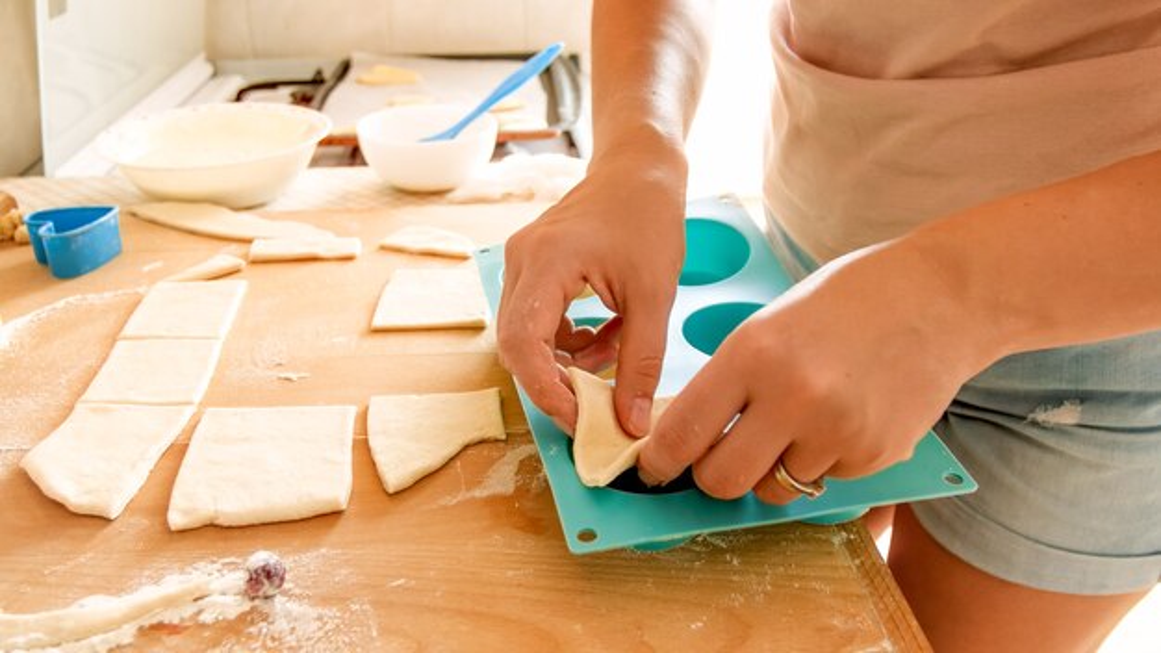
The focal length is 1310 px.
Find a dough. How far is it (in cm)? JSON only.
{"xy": [221, 221], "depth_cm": 104.2}
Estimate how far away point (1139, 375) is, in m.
0.736
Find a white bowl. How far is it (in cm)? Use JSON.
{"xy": [217, 151], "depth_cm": 116.4}
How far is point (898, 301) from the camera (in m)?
0.641
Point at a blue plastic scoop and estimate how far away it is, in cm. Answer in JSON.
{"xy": [501, 91], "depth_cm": 112.5}
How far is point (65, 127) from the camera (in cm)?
122.3
